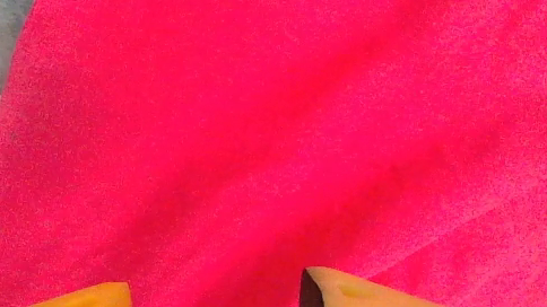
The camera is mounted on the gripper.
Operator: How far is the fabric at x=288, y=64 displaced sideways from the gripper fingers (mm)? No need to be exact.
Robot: 24 to the right
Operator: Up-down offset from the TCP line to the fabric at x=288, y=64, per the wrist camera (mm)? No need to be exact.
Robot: 27 up
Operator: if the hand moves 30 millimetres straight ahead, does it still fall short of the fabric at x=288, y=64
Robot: Yep
